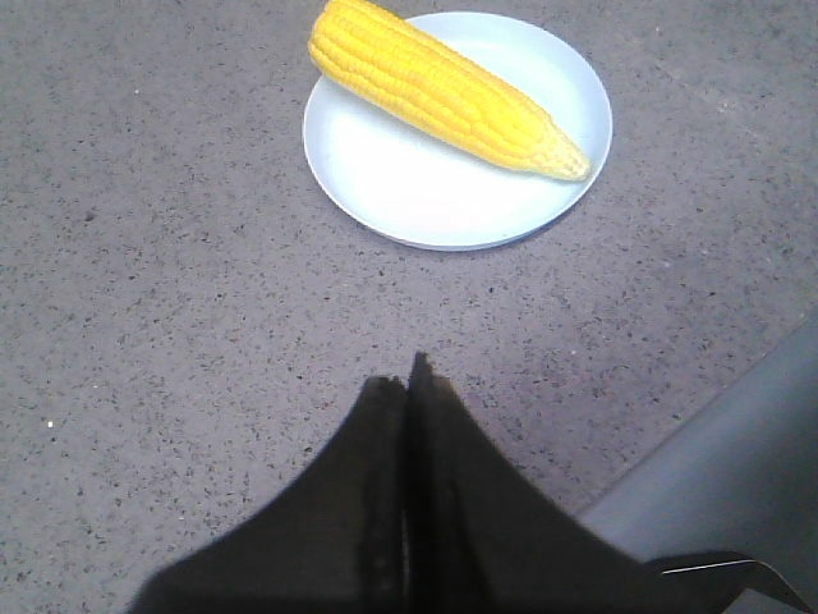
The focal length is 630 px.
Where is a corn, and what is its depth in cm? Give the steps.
Location: (364, 47)
Edge pixels: (430, 134), (472, 62)
Span in pixels = √((472 - 430)² + (134 - 62)²) = 83 px
True span ≈ 4.6 cm
Distance from the camera = focal length × true span / span in pixels = 630 × 4.6 / 83 = 34.9 cm
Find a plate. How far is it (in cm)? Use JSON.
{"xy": [418, 191], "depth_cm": 36.9}
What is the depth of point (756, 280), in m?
0.332
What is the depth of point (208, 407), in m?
0.315
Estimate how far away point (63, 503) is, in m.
0.296
